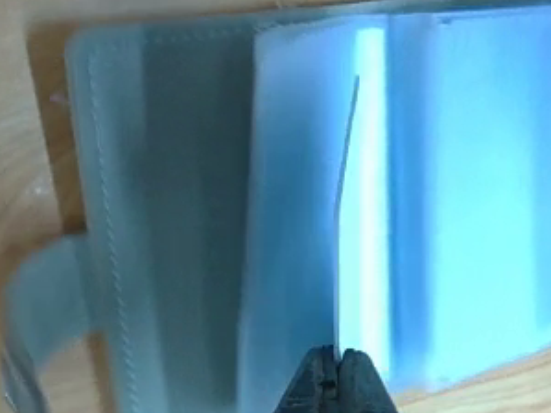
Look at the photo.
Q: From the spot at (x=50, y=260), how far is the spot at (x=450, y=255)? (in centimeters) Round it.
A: approx. 10 centimeters
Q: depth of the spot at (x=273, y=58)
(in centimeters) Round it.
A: approx. 18 centimeters
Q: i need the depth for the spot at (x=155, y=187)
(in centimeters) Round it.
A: approx. 17 centimeters
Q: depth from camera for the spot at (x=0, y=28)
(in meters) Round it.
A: approx. 0.16 meters
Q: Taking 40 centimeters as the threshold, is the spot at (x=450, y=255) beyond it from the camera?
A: no
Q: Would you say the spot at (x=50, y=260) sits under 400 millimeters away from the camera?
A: yes
